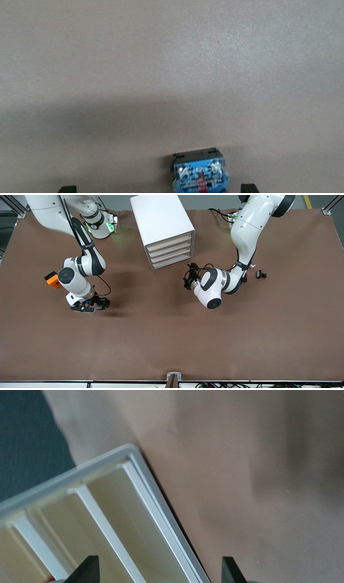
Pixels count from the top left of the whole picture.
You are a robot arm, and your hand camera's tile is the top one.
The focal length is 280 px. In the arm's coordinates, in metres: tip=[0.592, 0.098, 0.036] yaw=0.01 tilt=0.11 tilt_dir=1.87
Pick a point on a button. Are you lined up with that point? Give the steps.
Button: pixel (201, 192)
Spot straight below the gripper: (164, 169)
Gap right in the picture ≈ 0.026 m
Gap up in the picture ≈ -0.008 m
Picture right, in the arm's axes = (cos(yaw), sin(yaw)) = (cos(0.01), sin(0.01)) = (1.000, 0.010)
Picture up, in the arm's axes = (-sin(yaw), cos(yaw)) = (-0.010, 1.000)
Move = gap right · picture right + gap up · picture up = 0.026 · (1.000, 0.010) + (-0.008) · (-0.010, 1.000) = (0.026, -0.008) m
New position = tip + move = (0.592, 0.098) + (0.026, -0.008) = (0.618, 0.090) m
Distance to move = √(0.026² + (-0.008)²) = 0.027 m
Lined up (within 0.02 m)? 0.027 ≥ 0.02, so no
